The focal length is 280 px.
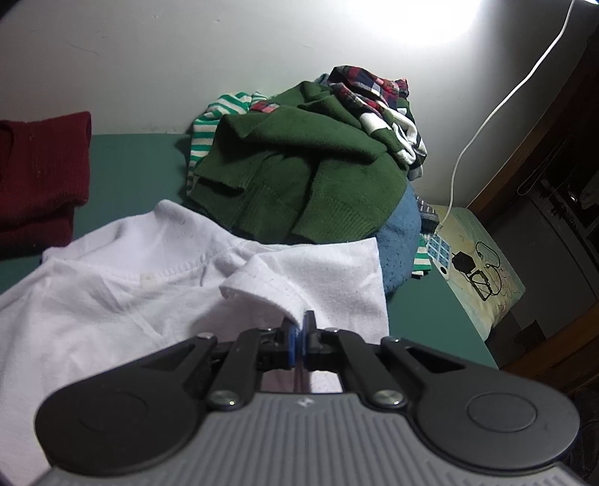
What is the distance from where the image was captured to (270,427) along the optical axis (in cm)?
5.1

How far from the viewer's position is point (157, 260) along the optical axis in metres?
0.222

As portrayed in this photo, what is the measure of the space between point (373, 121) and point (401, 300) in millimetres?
228

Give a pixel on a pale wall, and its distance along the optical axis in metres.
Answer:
(150, 56), 0.258 metres

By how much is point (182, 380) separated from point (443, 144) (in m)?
0.853

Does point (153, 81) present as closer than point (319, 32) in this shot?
Yes

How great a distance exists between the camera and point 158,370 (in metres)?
0.066

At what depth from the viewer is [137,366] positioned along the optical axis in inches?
2.58

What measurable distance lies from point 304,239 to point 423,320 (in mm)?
196

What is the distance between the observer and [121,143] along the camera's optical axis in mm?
303

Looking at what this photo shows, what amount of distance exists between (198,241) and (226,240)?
28mm

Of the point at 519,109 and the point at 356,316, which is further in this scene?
the point at 519,109

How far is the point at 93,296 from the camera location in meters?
0.158

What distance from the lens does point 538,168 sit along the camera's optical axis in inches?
41.53

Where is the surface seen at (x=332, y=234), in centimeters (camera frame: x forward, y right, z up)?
(25.4, 2.2, 1.4)

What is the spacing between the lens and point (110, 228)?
0.223 m

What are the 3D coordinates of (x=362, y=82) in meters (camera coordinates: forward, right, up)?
(0.330, 0.075, 0.230)

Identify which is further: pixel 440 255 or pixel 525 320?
pixel 525 320
